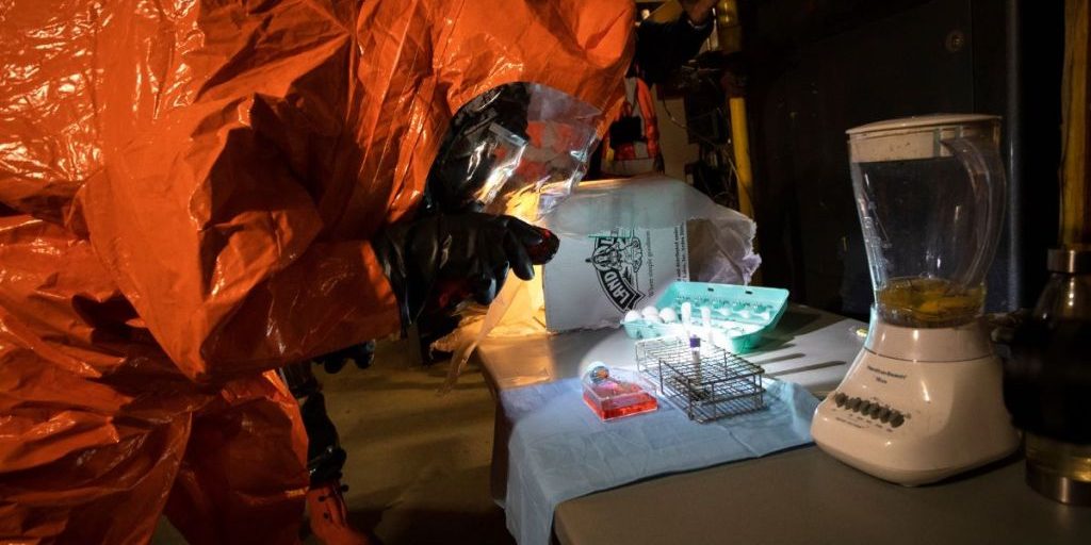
For the teal egg carton seen at [727, 313], the width is 10 cm.
The overall length of the blender lid seen at [921, 122] works out to 15 cm.
In the real world, the longest dimension of the white blender seen at [925, 306] is about 37 cm.
Depth-wise, of the teal egg carton seen at [727, 313] and the black rubber glove seen at [457, 259], the nearer is the black rubber glove.
